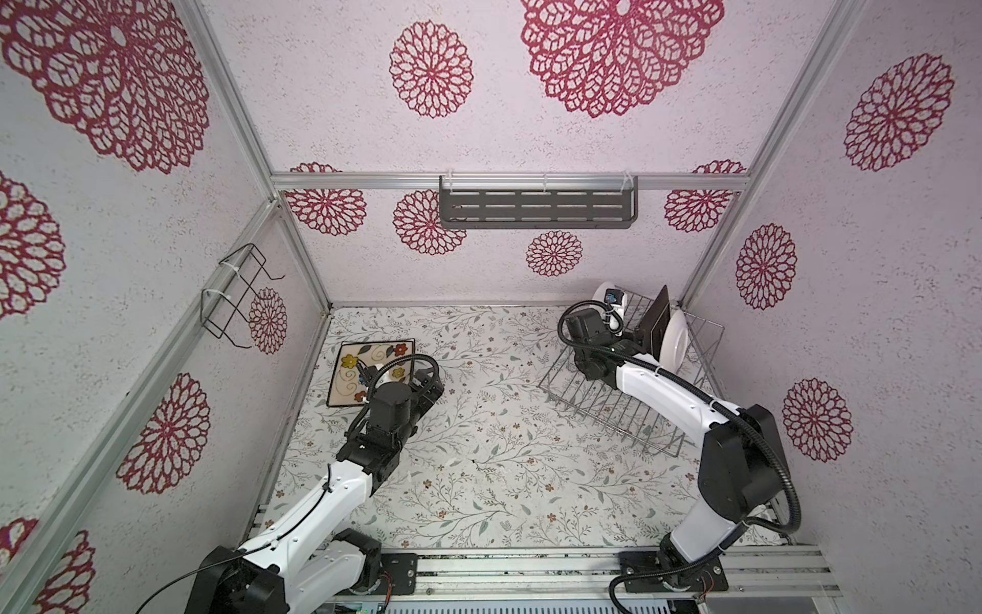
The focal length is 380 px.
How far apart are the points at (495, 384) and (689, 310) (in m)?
0.730
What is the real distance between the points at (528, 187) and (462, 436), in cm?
63.8
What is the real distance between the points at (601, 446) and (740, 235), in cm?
68.6
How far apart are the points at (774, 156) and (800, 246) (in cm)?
22.9
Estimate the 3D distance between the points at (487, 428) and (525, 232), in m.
0.555
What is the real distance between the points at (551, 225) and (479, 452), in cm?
58.7
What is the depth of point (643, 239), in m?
1.112
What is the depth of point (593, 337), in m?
0.692
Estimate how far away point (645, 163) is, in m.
0.933
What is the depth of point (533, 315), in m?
1.209
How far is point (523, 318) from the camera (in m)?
1.205
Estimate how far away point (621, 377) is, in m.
0.621
